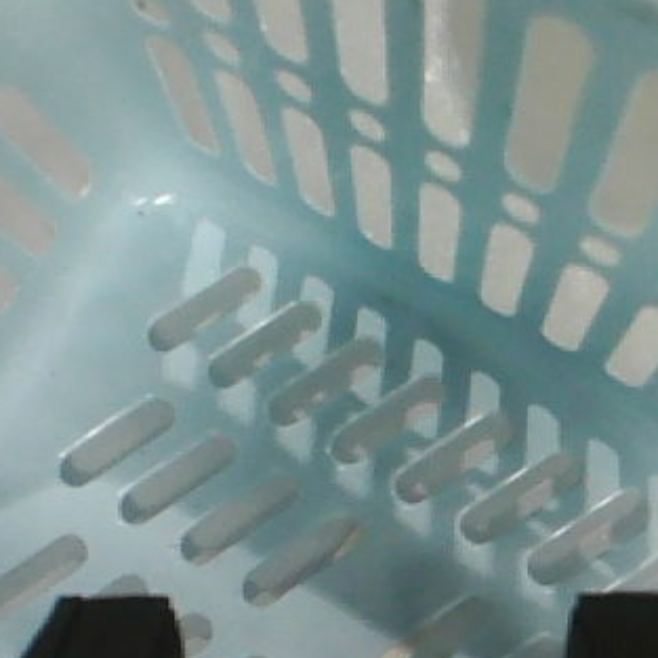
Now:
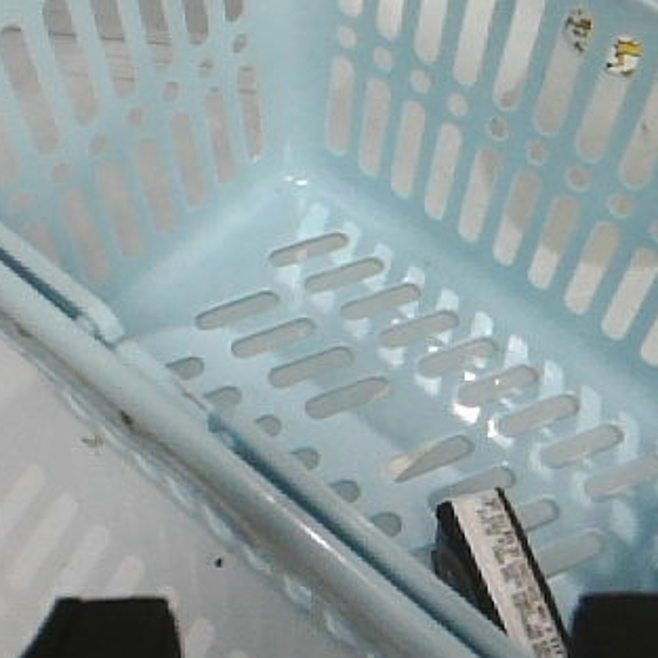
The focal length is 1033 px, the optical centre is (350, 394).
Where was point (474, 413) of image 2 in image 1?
[489, 552]
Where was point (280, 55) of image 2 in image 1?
[58, 59]
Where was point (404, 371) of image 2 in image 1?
[377, 498]
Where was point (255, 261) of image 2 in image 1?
[129, 349]
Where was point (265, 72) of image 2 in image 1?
[44, 91]
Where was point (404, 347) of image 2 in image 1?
[372, 458]
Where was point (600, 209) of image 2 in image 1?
[648, 290]
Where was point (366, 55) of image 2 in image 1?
[198, 43]
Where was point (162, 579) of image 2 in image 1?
out of view
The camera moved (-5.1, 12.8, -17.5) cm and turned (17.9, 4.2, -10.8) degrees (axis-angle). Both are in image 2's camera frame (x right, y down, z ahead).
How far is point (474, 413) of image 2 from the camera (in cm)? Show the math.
Same point in image 1: (489, 552)
Lens distortion: small
Corrected for the turn = (489, 552) rotated by (-17.9, -4.2, 10.8) degrees = (355, 927)
Parallax in y = 927 − 413 = 514 px
Pixels from centre = 927 − 394 = 533 px
Depth = (focal length × move down − pixels from centre × move ahead) ÷ parallax = (1033 × 12.8 − 533 × (-17.5)) ÷ 514 = (13222.4 − (-9327.5)) ÷ 514 = 22549.9 ÷ 514 = 43.9 cm
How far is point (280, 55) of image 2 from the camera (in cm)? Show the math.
Same point in image 1: (58, 59)
Lens distortion: small
Corrected for the turn = (58, 59) rotated by (-17.9, -4.2, 10.8) degrees = (30, 335)
Parallax in y = 335 − 55 = 280 px
Pixels from centre = 335 − 394 = -59 px
Depth = (focal length × move down − pixels from centre × move ahead) ÷ parallax = (1033 × 12.8 − (-59) × (-17.5)) ÷ 280 = (13222.4 − 1032.5) ÷ 280 = 12189.9 ÷ 280 = 43.5 cm
